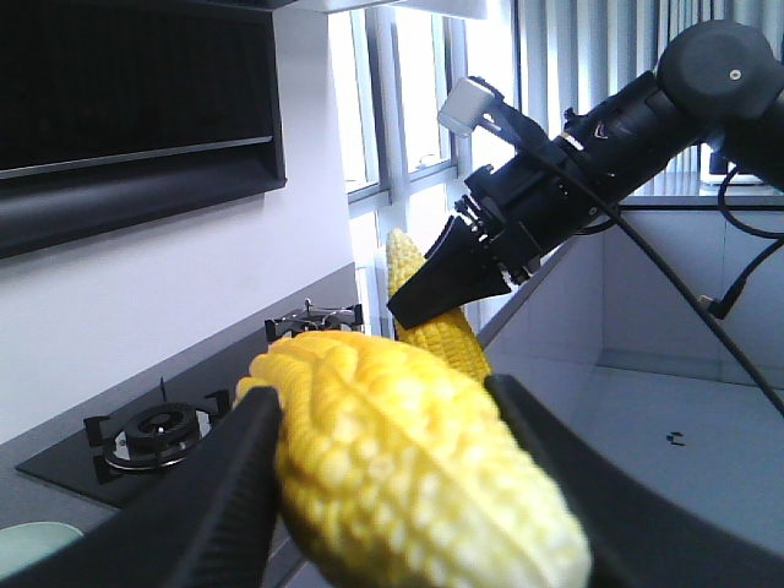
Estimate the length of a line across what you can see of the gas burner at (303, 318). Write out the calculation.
Real span ≈ 19.3 cm
Edges: (264, 324), (361, 310)
Apparent span = √((361 − 264)² + (324 − 310)²) = 98 px
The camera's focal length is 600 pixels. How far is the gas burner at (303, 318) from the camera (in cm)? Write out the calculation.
Depth = focal length × real span / apparent span = 600 × 19.3 / 98 = 118.2 cm
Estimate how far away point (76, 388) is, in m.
1.06
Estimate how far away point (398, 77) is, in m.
2.19
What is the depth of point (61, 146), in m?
0.94
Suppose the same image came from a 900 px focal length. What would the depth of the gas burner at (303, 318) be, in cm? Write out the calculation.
Depth = focal length × real span / apparent span = 900 × 19.3 / 98 = 177.2 cm
